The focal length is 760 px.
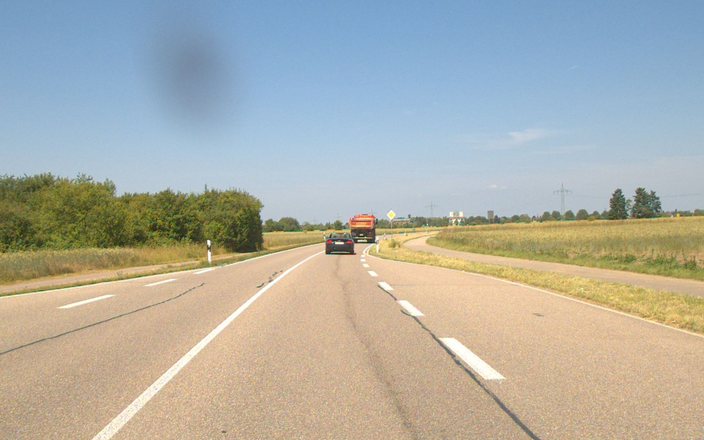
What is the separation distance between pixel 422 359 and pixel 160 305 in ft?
25.2

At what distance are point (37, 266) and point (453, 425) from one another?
3283 cm

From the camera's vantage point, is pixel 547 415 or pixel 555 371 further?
pixel 555 371

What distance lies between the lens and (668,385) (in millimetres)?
7722

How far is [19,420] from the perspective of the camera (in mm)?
6032

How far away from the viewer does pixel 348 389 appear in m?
7.33

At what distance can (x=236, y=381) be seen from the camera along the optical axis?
7.68 meters

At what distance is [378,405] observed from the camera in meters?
6.65

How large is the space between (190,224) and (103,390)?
56831 millimetres

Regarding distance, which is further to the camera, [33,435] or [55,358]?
[55,358]

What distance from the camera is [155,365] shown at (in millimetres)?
8521

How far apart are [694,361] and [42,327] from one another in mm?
9176

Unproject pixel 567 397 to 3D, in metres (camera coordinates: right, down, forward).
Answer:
(2.03, 1.60, 7.20)

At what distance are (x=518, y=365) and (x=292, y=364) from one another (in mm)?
2608

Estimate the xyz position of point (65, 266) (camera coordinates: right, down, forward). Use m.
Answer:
(-14.13, 2.17, 36.99)

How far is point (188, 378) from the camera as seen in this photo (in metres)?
7.75

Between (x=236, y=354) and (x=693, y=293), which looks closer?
(x=236, y=354)

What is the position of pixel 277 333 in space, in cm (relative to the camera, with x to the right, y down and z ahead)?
(-111, 161, 1127)

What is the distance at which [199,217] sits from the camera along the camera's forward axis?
210 ft

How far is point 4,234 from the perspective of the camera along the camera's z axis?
50953 mm

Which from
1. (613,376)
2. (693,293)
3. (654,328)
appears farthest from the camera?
(693,293)

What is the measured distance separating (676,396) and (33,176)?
77.5m

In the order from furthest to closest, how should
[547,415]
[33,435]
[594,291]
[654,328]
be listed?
[594,291]
[654,328]
[547,415]
[33,435]
